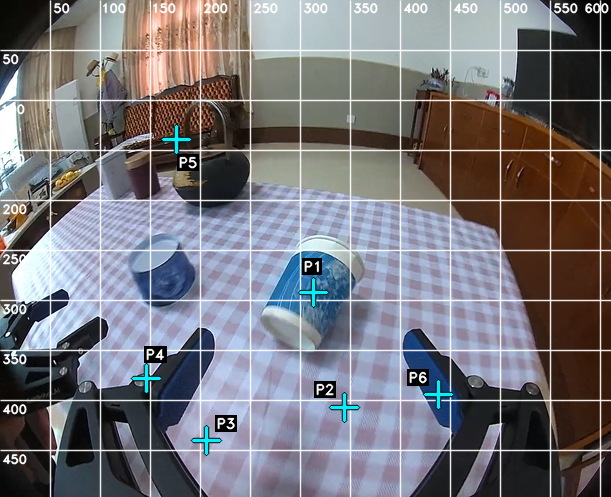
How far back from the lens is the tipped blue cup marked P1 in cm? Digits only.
17.5

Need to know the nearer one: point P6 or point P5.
point P6

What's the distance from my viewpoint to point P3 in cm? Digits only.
13.1

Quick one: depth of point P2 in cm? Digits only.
15.7

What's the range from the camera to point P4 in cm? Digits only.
6.3

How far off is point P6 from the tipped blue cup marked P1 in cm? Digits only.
11.8

